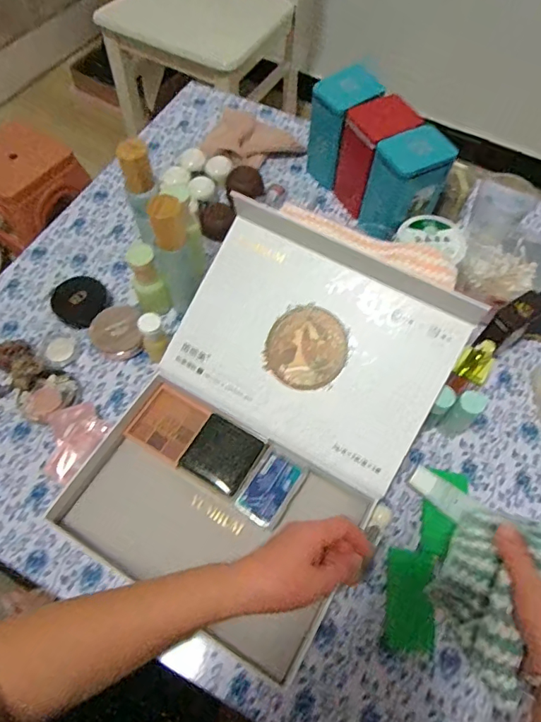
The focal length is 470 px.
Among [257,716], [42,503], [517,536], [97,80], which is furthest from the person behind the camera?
[97,80]

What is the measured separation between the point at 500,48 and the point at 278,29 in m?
0.979

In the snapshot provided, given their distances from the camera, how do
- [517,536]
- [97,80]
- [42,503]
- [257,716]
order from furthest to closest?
[97,80] > [42,503] > [257,716] > [517,536]

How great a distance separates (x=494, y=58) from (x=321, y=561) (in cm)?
201.6

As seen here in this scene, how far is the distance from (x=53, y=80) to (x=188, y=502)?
1.744 meters

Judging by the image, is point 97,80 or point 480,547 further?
point 97,80

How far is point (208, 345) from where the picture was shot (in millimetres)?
527

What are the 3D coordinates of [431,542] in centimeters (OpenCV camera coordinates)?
(17.0, 19.1, 49.1)

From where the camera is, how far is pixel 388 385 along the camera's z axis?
0.484 meters

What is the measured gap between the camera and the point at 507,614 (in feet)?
1.145

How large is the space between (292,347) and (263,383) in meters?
0.050

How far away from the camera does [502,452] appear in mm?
547

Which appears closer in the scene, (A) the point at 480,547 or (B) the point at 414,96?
(A) the point at 480,547

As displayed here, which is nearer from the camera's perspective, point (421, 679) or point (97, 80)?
point (421, 679)

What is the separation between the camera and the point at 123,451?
20.65 inches

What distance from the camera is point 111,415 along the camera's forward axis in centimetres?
55.7

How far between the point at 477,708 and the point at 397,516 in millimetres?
179

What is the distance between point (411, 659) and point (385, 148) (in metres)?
0.565

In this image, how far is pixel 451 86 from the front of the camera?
1.845 m

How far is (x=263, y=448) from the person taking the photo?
51.2 centimetres

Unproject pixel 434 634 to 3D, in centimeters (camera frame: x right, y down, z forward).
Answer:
(16.0, 26.8, 45.7)

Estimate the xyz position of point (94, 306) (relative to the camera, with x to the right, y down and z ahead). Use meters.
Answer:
(-0.229, -0.070, 0.607)

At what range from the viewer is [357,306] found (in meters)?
0.498
